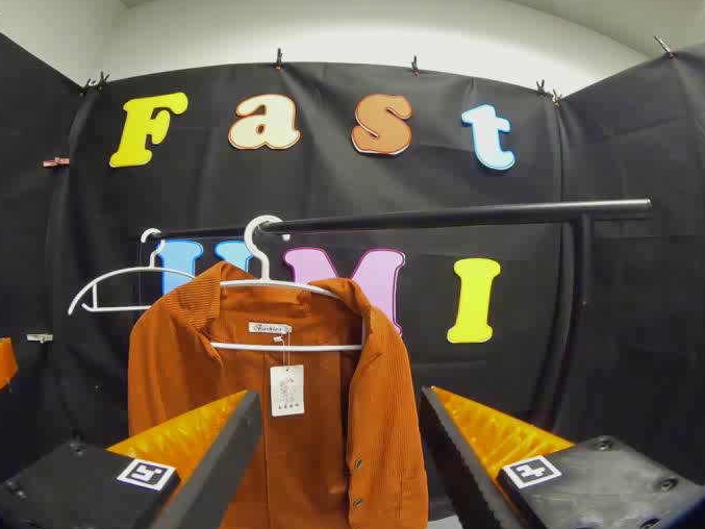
The depth of the black horizontal rail at [441, 218] is 0.294 m.
Of the rust-orange corduroy jacket at [284, 423] and pixel [496, 114], the one nearer the lens is the rust-orange corduroy jacket at [284, 423].
The black horizontal rail at [441, 218] and the rust-orange corduroy jacket at [284, 423] are 0.385 m apart.
The straight-line distance between pixel [400, 21] and pixel [194, 199] is 1.320 m.
From the viewpoint of this photo, pixel [551, 73] is 1.168 m away.
Pixel [577, 142] is at a depth of 1.018 m.
When pixel [241, 196] and pixel [400, 21] are compared by camera distance, the farther is pixel [400, 21].
